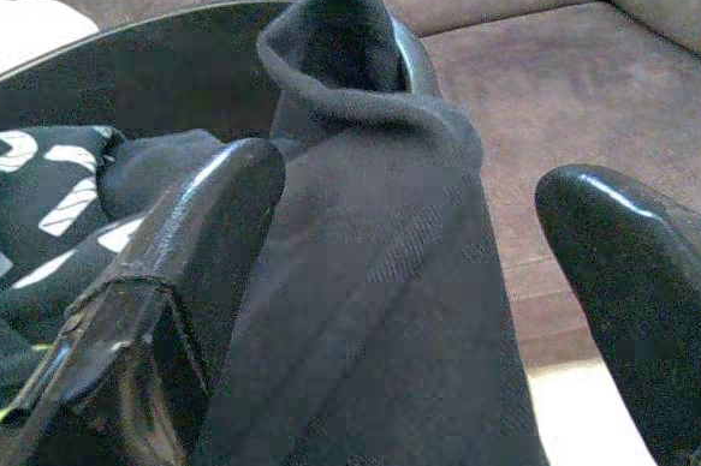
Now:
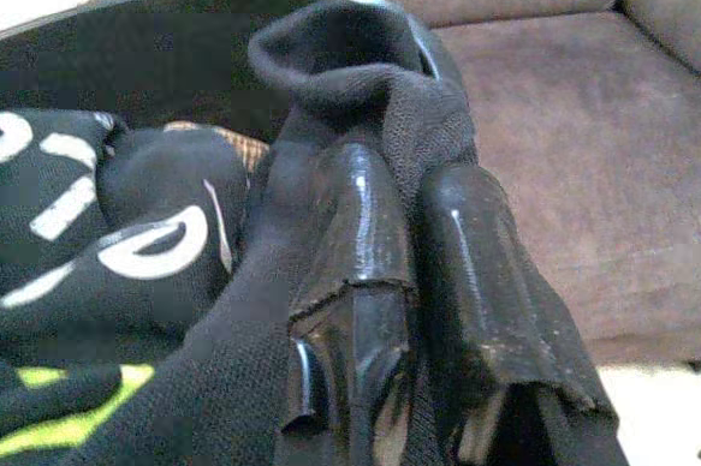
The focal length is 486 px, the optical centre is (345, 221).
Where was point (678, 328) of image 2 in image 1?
hidden
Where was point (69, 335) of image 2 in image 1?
hidden
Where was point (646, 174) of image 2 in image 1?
[645, 152]
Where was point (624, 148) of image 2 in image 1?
[620, 129]
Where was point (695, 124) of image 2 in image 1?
[689, 98]
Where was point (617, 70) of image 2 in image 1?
[606, 55]
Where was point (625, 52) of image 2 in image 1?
[613, 37]
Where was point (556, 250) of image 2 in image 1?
hidden
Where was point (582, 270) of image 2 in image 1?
hidden
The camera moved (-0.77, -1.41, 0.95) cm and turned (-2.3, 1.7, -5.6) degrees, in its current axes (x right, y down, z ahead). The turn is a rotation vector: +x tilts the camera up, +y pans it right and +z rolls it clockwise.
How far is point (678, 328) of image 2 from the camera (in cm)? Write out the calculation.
In image 1: hidden, so can't triangulate
Estimated depth ≈ 53.0 cm
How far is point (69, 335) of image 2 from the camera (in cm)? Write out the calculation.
In image 1: hidden, so can't triangulate
Estimated depth ≈ 12.7 cm
